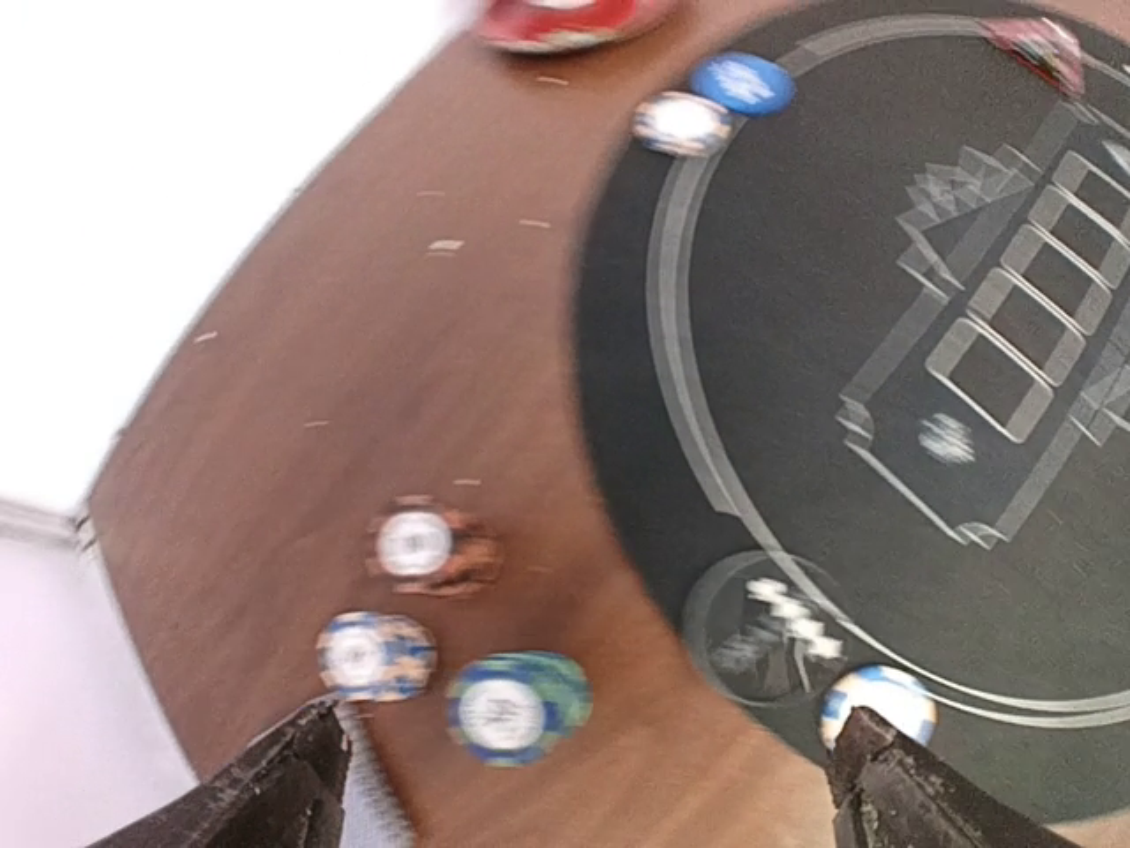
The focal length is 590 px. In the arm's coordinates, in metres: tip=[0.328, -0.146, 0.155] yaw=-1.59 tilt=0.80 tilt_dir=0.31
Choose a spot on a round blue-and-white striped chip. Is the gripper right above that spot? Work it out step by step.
Round blue-and-white striped chip: at (888, 689)
Spot straight below the gripper: (696, 682)
Gap right in the picture ≈ 0.076 m
Gap up in the picture ≈ -0.007 m
Picture right, in the arm's axes = (cos(yaw), sin(yaw)) = (cos(-1.59), sin(-1.59)) = (-0.019, -1.000)
Picture up, in the arm's axes = (-sin(yaw), cos(yaw)) = (1.000, -0.019)
Move = gap right × picture right + gap up × picture up = 0.076 × (-0.019, -1.000) + (-0.007) × (1.000, -0.019) = (-0.008, -0.076) m
Target = tip + move = (0.328, -0.146) + (-0.008, -0.076) = (0.320, -0.222) m
Distance to move = √((-0.008)² + (-0.076)²) = 0.076 m
Lined up (within 0.02 m)? 0.076 ≥ 0.02, so no
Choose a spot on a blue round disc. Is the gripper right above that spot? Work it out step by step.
Blue round disc: at (744, 83)
Spot straight below the gripper: (696, 682)
Gap right in the picture ≈ 0.051 m
Gap up in the picture ≈ 0.307 m
Picture right, in the arm's axes = (cos(yaw), sin(yaw)) = (cos(-1.59), sin(-1.59)) = (-0.019, -1.000)
Picture up, in the arm's axes = (-sin(yaw), cos(yaw)) = (1.000, -0.019)
Move = gap right × picture right + gap up × picture up = 0.051 × (-0.019, -1.000) + 0.307 × (1.000, -0.019) = (0.306, -0.057) m
Target = tip + move = (0.328, -0.146) + (0.306, -0.057) = (0.634, -0.203) m
Distance to move = √(0.306² + (-0.057)²) = 0.311 m
Lined up (within 0.02 m)? 0.311 ≥ 0.02, so no
